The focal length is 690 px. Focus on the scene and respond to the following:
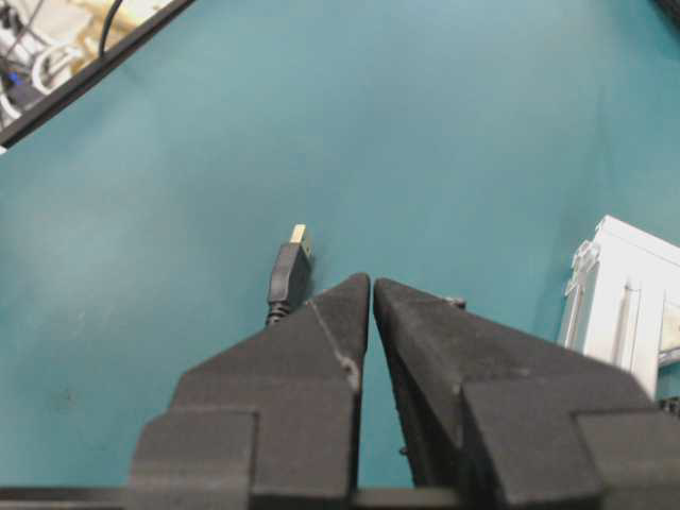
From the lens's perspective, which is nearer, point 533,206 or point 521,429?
point 521,429

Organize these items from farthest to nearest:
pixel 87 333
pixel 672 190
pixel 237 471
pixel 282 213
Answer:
1. pixel 672 190
2. pixel 282 213
3. pixel 87 333
4. pixel 237 471

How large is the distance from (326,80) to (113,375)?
7.81 inches

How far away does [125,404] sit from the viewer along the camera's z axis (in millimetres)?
232

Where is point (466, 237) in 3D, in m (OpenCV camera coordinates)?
(0.060, -0.012, 0.313)

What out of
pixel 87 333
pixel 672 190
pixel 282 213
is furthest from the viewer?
pixel 672 190

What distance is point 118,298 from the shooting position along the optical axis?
0.845ft

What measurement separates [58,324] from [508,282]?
18.3cm

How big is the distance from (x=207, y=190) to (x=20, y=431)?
125 millimetres

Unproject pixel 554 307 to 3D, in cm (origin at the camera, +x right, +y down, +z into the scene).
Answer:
(9.4, 1.8, 29.6)

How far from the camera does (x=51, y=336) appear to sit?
242 millimetres

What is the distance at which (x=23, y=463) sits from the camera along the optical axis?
21.3 cm

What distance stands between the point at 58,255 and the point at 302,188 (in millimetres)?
107

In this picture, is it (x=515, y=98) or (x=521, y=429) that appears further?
(x=515, y=98)

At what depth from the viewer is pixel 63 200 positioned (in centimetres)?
28.1

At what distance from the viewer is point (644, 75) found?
41.7 centimetres

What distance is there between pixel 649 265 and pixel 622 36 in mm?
232

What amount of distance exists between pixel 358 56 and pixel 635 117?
0.160 meters

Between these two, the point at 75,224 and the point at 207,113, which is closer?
the point at 75,224

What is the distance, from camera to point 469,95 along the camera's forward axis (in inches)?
14.68

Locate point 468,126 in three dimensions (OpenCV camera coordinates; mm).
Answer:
(69, -72, 358)

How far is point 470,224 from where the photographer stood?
0.318 meters

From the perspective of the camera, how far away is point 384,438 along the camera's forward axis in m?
0.245
